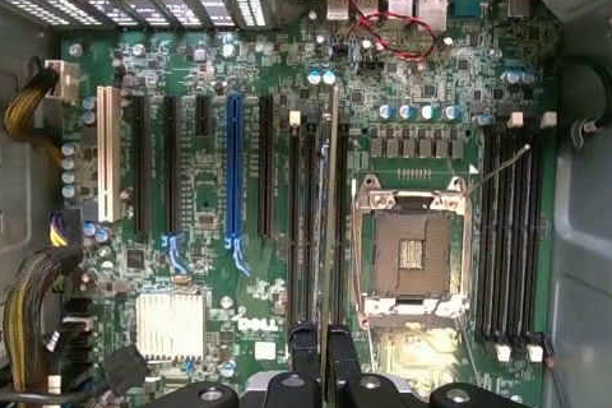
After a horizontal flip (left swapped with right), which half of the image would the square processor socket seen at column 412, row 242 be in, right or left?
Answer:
left
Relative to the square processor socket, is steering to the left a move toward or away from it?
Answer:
away from
